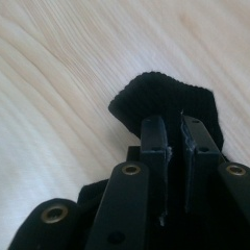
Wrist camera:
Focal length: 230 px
* **depth reading for the spot at pixel 182,94:** 4 inches
* **the spot at pixel 44,160 depth from viewpoint:** 5 inches
* **farther from lens, the black sock seen at 164,98 or the spot at pixel 234,96:** The spot at pixel 234,96
* **the spot at pixel 44,160 to the black sock seen at 164,98 dist:** 3 inches
* **estimated depth of the spot at pixel 1,211:** 5 inches
